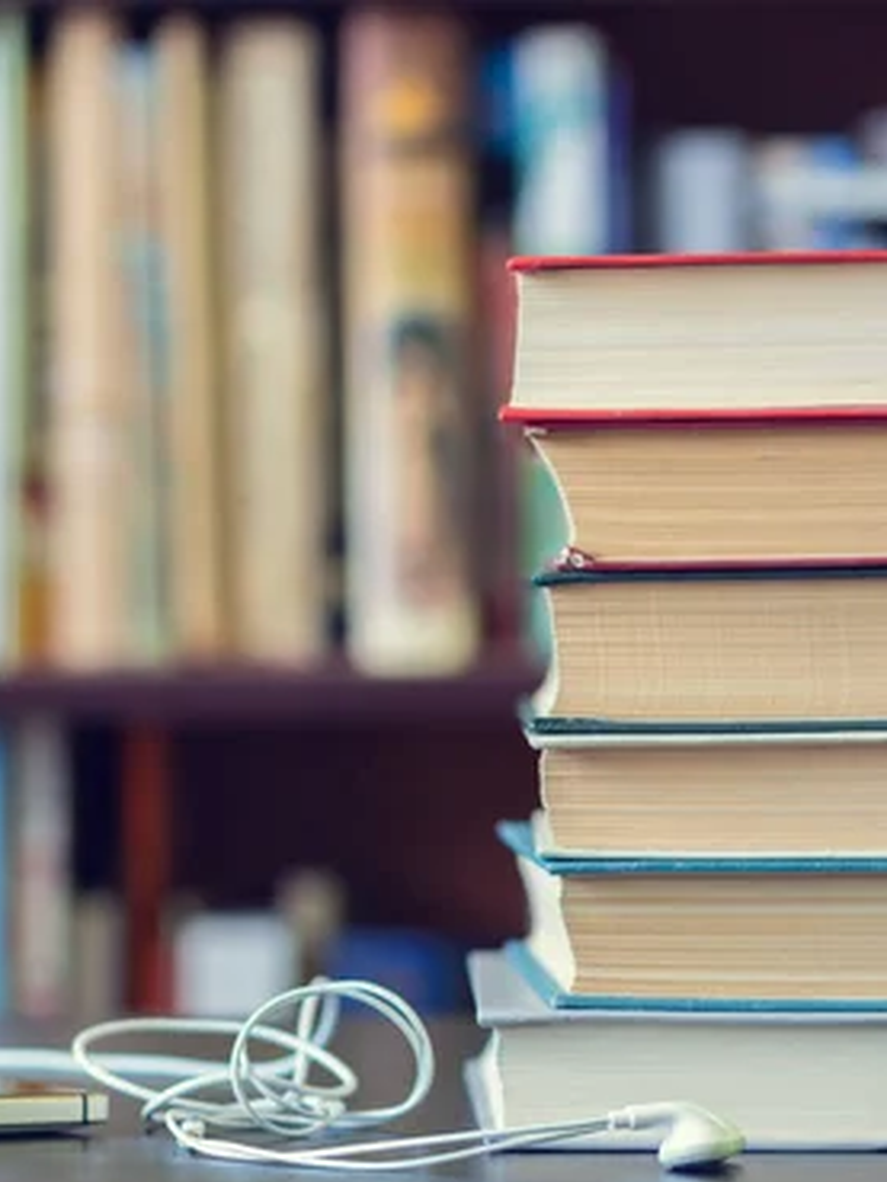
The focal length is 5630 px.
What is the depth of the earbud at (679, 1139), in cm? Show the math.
Edge pixels: (615, 1129), (737, 1130)
Real size ≈ 3.7 cm
Size in the image = √((737 - 615)² + (1130 - 1129)²) = 122 px
Distance from the camera = focal length × real size / size in the image = 5630 × 3.7 / 122 = 170.7 cm
